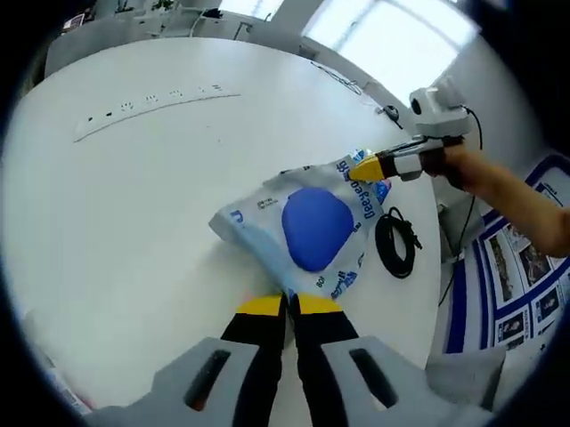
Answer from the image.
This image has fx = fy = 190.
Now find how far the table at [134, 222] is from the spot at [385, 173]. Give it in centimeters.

26.8

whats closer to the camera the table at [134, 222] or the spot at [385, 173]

table at [134, 222]

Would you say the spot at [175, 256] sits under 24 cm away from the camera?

Yes

